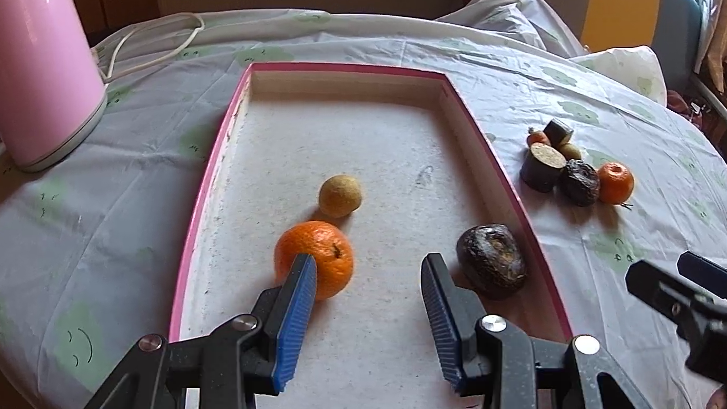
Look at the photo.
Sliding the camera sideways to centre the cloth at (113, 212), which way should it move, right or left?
left
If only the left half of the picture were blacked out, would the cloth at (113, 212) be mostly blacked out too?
yes
